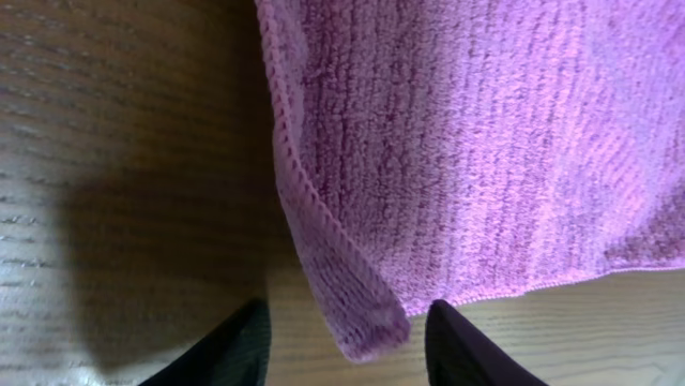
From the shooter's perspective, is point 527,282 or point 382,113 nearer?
point 382,113

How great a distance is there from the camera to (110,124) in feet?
0.247

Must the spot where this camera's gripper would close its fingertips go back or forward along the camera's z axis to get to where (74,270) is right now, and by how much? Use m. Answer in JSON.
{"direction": "back", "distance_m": 0.018}

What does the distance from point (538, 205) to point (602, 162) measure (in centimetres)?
4.7

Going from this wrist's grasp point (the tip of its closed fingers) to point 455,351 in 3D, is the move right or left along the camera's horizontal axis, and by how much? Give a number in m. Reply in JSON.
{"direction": "right", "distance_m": 0.023}

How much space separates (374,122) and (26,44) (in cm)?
7.7

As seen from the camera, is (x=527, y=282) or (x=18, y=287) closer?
(x=18, y=287)

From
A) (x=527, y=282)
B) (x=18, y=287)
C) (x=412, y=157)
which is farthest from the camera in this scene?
(x=527, y=282)

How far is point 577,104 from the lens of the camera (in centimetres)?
13.9

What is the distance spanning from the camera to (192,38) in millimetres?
79

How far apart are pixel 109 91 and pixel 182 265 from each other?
0.144ft

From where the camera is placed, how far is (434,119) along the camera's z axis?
10.6 cm

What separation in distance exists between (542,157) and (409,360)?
9.7 centimetres

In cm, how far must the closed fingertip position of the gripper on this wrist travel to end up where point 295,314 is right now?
2.0

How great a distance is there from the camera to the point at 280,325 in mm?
107

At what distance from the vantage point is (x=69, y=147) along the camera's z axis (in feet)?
0.237

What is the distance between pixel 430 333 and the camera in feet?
0.294

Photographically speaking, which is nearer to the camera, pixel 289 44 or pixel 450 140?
pixel 289 44

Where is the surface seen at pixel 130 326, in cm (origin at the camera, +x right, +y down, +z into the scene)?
(-5.4, 3.3, 8.6)

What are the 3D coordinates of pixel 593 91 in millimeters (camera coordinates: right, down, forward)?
(103, -42, 142)

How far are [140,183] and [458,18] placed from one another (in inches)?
3.85

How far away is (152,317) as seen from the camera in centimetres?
8.8

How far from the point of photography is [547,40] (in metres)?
0.123

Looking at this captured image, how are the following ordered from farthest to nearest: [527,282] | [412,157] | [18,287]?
[527,282]
[412,157]
[18,287]

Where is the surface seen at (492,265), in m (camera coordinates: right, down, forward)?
(0.058, 0.028, 0.135)

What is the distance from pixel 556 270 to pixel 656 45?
11.7 cm

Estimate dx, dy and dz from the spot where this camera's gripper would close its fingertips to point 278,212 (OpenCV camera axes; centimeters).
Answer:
(-1.8, -2.8, 0.3)
